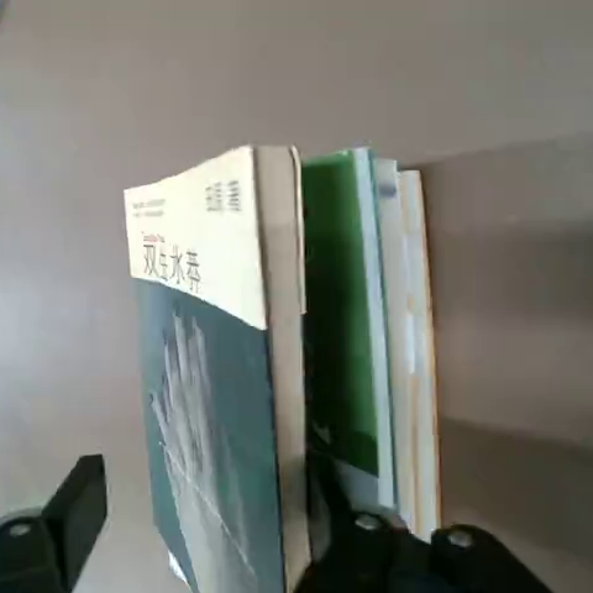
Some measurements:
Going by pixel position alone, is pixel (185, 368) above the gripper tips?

Yes.

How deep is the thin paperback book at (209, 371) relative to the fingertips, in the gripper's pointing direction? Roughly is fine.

Approximately 3cm.

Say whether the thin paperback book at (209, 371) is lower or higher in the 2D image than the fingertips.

Higher.

